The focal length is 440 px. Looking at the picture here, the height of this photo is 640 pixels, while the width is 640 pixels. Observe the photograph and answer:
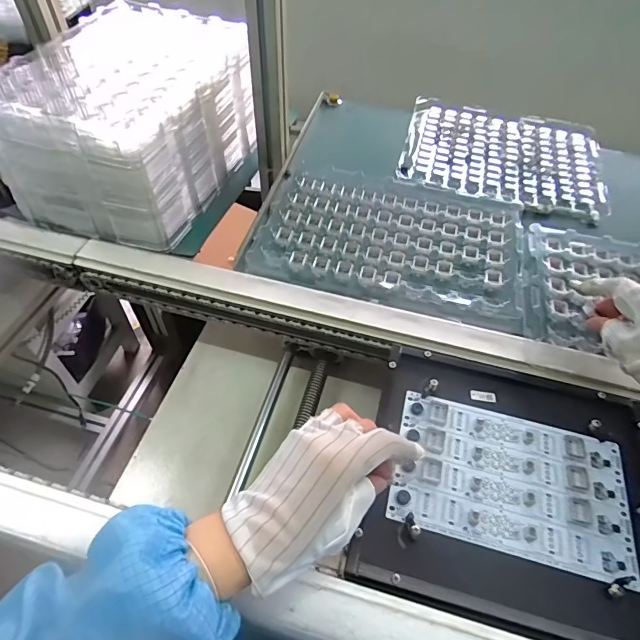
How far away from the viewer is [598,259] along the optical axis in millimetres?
556

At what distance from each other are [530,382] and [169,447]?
422mm

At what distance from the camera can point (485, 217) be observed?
0.595 m

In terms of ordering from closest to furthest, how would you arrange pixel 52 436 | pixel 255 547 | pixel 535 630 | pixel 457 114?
pixel 255 547 → pixel 535 630 → pixel 457 114 → pixel 52 436

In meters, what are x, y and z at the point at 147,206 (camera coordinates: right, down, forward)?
(-0.205, -0.135, 0.520)

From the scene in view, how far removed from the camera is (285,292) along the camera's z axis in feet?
1.739

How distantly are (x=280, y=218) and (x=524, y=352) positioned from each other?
34.5 centimetres

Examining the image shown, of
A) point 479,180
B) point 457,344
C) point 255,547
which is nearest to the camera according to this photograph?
point 255,547

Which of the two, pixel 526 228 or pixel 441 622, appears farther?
pixel 526 228

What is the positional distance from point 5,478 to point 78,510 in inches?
2.99

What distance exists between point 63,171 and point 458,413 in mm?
518

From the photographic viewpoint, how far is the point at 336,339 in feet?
1.681

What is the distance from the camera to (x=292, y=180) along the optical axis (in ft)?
2.078

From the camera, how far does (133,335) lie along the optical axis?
1349 millimetres

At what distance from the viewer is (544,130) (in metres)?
0.734

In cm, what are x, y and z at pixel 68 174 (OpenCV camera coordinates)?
(-29.1, -16.9, 50.8)

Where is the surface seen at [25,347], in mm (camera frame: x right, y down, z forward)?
(-614, 58, 914)

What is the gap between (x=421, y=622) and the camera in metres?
0.328

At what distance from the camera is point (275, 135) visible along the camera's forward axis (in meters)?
0.649

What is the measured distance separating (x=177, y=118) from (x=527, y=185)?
1.663ft

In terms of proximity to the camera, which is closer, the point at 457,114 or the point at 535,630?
the point at 535,630

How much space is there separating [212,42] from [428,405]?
57.7 cm

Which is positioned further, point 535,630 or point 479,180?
point 479,180
